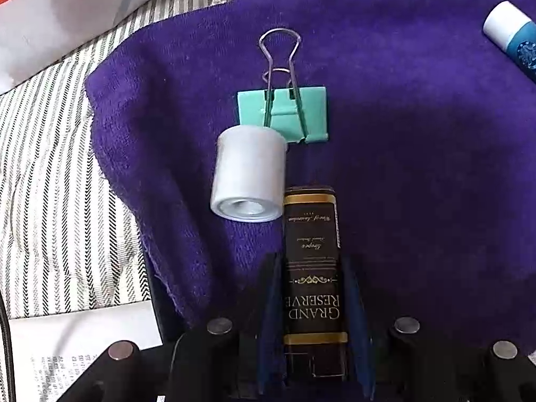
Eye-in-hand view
Q: Please tell me how long the white roll @ (249,174) is. Measure in centimetres.
A: 3.8 centimeters
Q: Checking: how far is the white roll @ (249,174) from the small white cap @ (506,18) in centimetres?
A: 21.3 centimeters
Q: Give the depth of the small white cap @ (506,18) relative to the camera. Measure in centimetres.
A: 18.6 centimeters
Q: Determine whether the white roll @ (249,174) is narrower than 6 centimeters. True or false?
A: true
